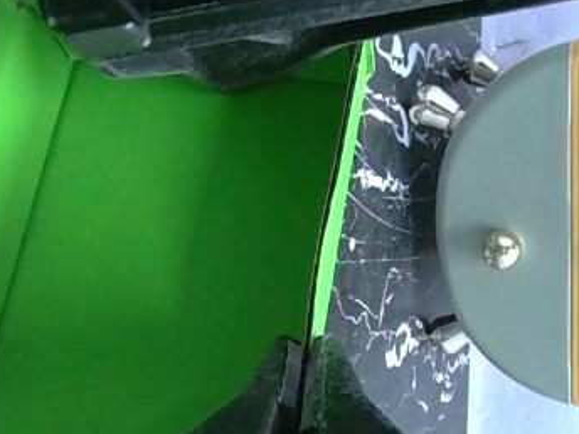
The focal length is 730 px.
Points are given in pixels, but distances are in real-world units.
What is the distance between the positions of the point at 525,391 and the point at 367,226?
0.29 meters

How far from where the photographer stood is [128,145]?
0.559 ft

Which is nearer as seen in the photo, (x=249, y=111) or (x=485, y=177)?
(x=249, y=111)

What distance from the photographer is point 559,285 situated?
403 millimetres

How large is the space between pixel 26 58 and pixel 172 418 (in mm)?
87

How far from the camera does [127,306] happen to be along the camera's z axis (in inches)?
6.26

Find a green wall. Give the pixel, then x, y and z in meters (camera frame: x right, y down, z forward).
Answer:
[133,243], at (-0.034, 0.006, 0.163)

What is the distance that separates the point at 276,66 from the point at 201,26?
54 millimetres

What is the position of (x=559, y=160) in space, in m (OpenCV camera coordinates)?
(0.144, -0.030, 0.380)

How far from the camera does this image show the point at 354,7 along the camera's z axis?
0.320ft

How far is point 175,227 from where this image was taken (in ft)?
0.53

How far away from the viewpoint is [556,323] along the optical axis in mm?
414

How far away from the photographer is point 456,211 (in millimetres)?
417

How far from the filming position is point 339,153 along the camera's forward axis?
15.3cm

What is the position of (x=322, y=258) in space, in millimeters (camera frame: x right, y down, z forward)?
(7, 9, 149)

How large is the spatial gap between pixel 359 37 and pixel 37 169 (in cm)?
8.3

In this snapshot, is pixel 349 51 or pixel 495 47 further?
pixel 495 47

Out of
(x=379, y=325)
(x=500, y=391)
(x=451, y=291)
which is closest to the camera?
(x=379, y=325)
